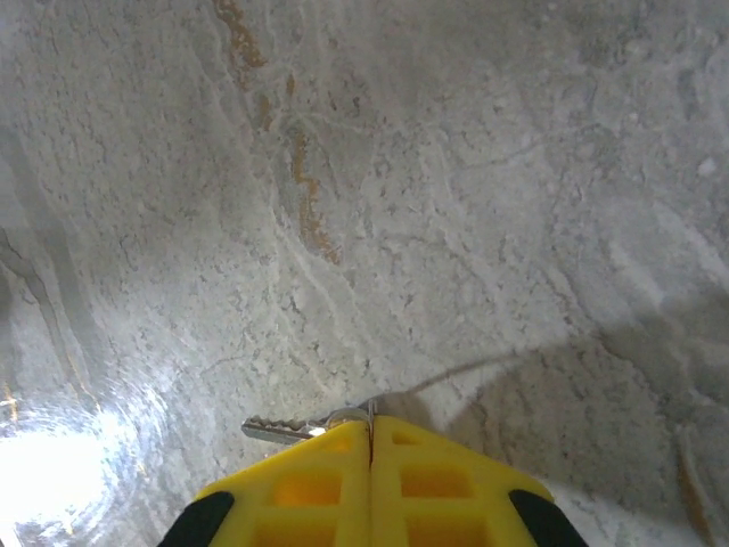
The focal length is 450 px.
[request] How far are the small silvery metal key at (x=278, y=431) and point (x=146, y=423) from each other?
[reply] Around 4.9 centimetres.
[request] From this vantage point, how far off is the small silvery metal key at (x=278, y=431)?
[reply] Somewhere near 11.3 centimetres.
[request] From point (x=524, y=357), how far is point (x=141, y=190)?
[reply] It comes to 11.5 centimetres.
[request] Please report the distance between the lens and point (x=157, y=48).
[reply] I'd estimate 12.8 centimetres.
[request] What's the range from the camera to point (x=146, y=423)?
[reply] Estimated at 13.3 centimetres.
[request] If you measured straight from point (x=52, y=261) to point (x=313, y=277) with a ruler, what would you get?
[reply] Best guess: 10.4 centimetres.
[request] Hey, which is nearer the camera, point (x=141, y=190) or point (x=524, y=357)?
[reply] Point (x=524, y=357) is nearer.
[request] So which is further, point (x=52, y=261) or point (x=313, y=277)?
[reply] That's point (x=52, y=261).
